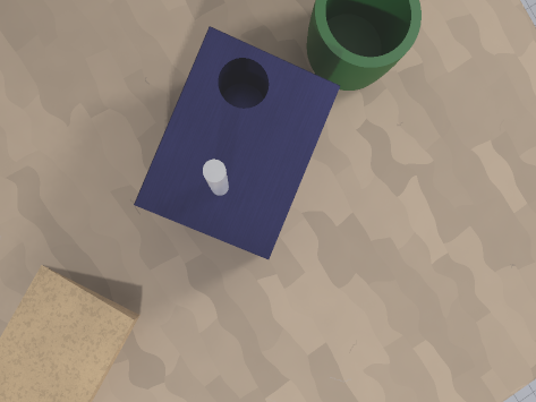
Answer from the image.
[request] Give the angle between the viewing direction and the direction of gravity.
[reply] 5 deg
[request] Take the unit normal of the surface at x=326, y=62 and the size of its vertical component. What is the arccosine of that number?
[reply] 89 deg
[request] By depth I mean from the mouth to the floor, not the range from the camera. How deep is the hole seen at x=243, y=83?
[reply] 39 millimeters
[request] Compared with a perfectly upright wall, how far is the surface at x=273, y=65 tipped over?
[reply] 90 deg
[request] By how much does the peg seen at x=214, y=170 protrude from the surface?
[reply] 55 millimeters
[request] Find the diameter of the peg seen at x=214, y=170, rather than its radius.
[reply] 7 millimeters
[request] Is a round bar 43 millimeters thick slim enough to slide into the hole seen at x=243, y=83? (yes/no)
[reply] no
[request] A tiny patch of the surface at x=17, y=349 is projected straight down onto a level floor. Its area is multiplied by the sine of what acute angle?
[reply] 73 deg
